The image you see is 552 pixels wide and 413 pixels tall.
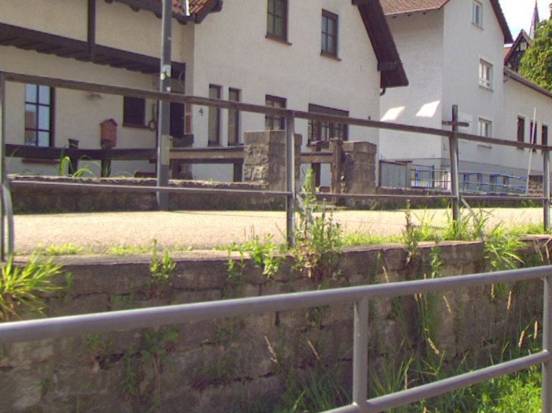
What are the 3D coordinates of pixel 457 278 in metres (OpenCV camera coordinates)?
(1.51, 0.58, 5.80)

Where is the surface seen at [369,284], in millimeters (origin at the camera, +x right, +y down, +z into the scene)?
(674, 540, 5002)

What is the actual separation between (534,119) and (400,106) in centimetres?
1540

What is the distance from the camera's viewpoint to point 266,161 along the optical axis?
9.80 m

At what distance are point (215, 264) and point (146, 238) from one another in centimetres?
71

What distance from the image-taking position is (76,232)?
4688mm

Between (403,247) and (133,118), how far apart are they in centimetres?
1213

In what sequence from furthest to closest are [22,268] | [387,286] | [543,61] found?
[543,61] > [387,286] > [22,268]

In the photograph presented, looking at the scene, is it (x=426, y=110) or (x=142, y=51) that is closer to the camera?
(x=142, y=51)

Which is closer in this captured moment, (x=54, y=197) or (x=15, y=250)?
(x=15, y=250)

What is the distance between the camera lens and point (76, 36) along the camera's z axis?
1344cm

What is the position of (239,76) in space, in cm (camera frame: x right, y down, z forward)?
(-89, -305, 1694)

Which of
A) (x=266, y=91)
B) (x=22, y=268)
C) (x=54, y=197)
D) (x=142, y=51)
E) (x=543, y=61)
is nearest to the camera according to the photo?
(x=22, y=268)

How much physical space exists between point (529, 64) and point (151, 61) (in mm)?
38390

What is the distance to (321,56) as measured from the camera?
1988cm

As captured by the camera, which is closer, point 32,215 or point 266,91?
point 32,215

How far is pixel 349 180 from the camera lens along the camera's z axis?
11.7 meters

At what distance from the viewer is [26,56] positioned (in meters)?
13.9

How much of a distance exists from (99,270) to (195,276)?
0.59 meters

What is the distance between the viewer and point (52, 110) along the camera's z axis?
14.4m

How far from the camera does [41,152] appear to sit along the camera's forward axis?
12.3m

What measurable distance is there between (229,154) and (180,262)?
23.2ft

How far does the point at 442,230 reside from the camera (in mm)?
6280
